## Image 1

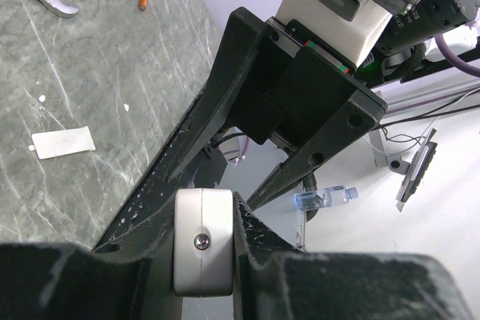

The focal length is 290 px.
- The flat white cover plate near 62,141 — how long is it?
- 0.059 m
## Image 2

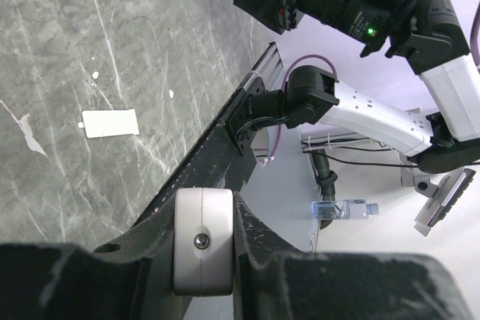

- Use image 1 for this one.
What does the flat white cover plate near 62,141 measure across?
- 0.025 m
